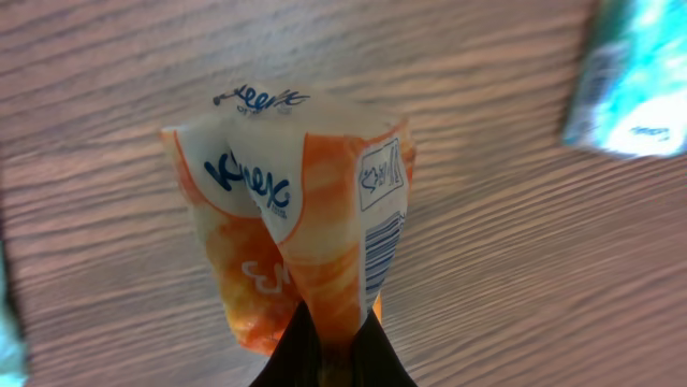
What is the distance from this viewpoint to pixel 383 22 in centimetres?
16.5

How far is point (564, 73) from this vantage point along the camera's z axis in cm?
18.6

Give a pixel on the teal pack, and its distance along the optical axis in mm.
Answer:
(633, 80), 164 mm

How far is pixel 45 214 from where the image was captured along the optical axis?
156 millimetres

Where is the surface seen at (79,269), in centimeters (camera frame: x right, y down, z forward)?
(-12.4, 3.7, 16.4)

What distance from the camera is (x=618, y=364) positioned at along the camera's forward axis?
0.776 ft

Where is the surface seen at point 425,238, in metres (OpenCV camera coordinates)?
(0.047, 0.025, 0.192)

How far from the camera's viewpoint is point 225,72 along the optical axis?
157 millimetres

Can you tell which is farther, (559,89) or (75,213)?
(559,89)

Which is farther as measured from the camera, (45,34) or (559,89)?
(559,89)

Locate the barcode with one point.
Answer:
[378,253]

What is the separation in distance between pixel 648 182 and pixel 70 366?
339 millimetres

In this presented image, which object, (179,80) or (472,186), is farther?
(472,186)

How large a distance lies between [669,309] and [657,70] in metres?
0.170

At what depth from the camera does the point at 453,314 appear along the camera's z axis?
20.5 cm

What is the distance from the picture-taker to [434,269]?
19.7 centimetres

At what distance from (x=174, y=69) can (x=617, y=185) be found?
0.823ft

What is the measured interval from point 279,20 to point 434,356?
0.202 metres

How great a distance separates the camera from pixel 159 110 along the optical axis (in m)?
0.156

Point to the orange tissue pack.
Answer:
[302, 237]

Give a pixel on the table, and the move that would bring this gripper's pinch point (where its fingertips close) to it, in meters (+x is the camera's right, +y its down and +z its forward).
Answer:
(98, 75), offset (-0.104, -0.085, 0.054)
